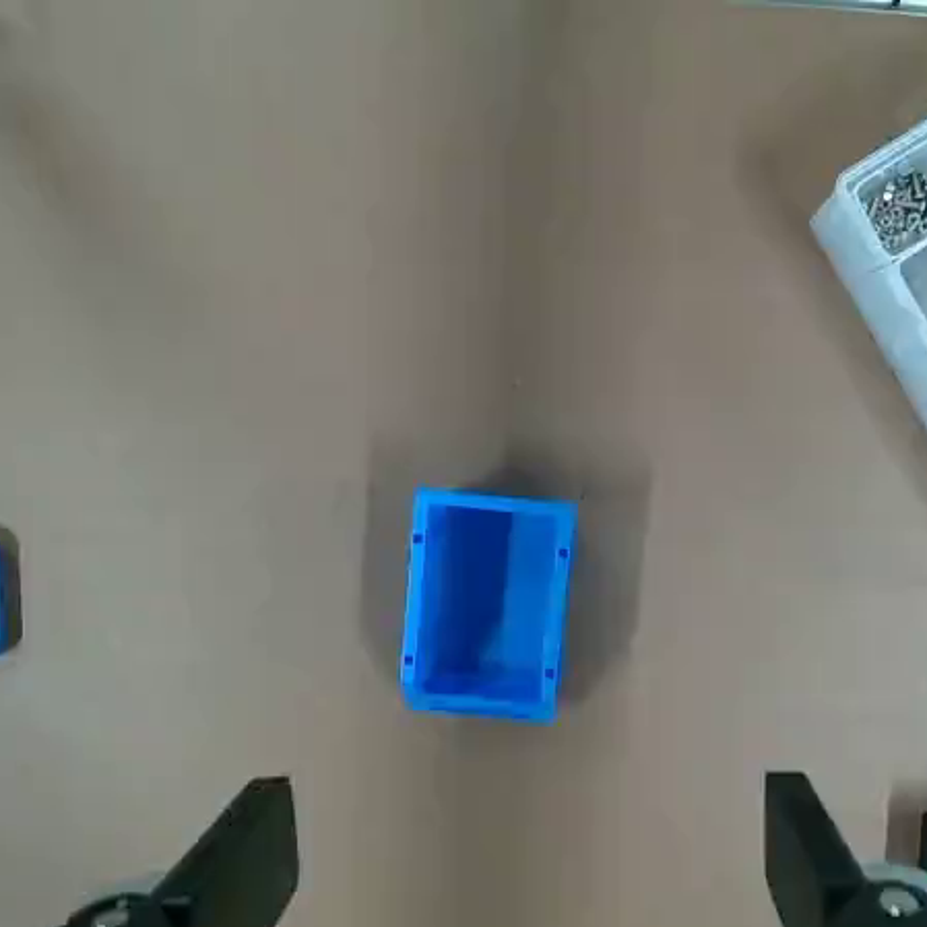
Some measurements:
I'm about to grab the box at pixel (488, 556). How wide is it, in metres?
About 0.111 metres
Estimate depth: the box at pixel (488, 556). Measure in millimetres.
About 639 millimetres
